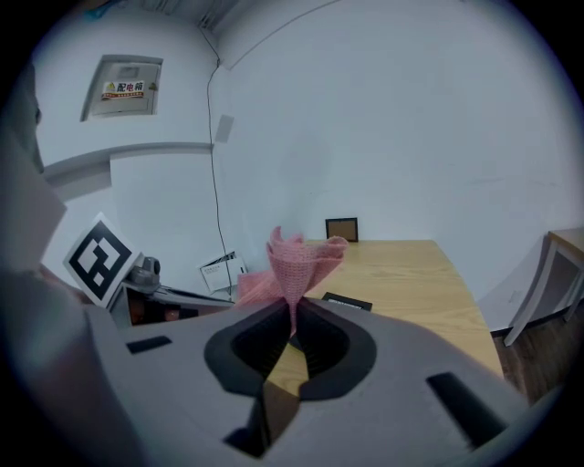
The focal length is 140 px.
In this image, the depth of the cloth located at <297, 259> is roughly 91 millimeters.
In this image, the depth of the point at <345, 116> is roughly 458 millimeters.
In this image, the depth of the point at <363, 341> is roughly 45 millimeters.
